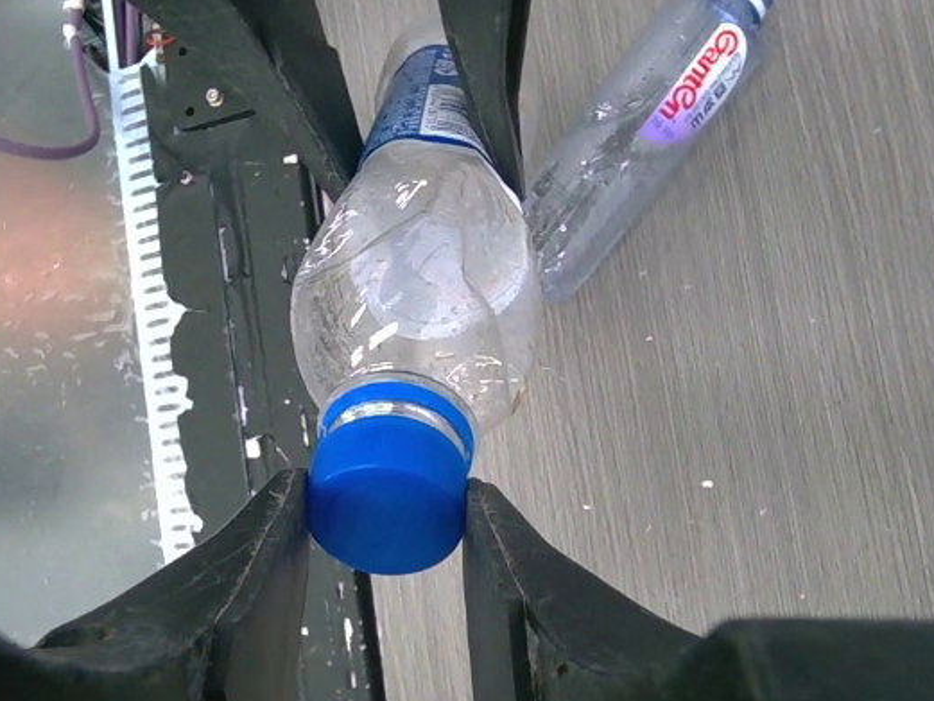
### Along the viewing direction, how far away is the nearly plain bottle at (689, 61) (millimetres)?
353

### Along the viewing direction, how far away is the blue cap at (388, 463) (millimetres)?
130

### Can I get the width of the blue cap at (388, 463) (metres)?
0.027

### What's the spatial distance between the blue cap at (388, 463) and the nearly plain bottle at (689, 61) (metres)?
0.310

